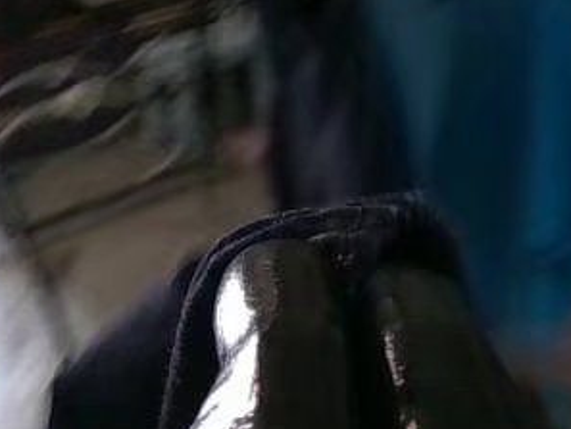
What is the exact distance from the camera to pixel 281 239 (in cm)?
9.1

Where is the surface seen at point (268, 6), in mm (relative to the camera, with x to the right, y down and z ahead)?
(-18, -205, 770)

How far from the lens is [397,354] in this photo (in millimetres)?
68

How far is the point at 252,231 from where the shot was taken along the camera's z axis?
98 millimetres

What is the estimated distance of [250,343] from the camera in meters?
0.070

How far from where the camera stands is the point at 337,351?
0.070 metres

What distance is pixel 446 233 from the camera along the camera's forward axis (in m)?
0.099

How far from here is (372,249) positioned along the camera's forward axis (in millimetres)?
90

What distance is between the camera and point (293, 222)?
0.316 ft

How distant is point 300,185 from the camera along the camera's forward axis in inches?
32.62
